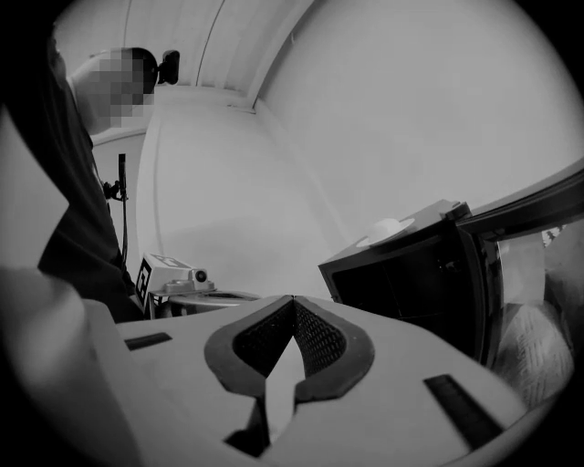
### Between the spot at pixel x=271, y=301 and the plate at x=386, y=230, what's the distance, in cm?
~29.9 centimeters

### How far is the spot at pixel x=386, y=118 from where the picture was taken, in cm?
Its depth is about 53.1 centimeters.

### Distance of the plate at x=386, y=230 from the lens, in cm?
Approximately 27.8 centimeters.

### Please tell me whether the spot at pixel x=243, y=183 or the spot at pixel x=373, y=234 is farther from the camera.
The spot at pixel x=243, y=183 is deeper.

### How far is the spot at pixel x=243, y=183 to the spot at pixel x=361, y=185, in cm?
That's roughly 72.1 centimeters.

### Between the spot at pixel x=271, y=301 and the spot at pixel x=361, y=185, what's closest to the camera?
That's the spot at pixel x=271, y=301.

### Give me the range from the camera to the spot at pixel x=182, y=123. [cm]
Somewhere near 74.8 centimeters.

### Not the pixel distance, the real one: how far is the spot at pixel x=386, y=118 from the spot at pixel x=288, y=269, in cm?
Straight line: 98.9 centimeters.

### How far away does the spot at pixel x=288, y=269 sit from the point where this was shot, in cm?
I'd estimate 72.8 centimeters.

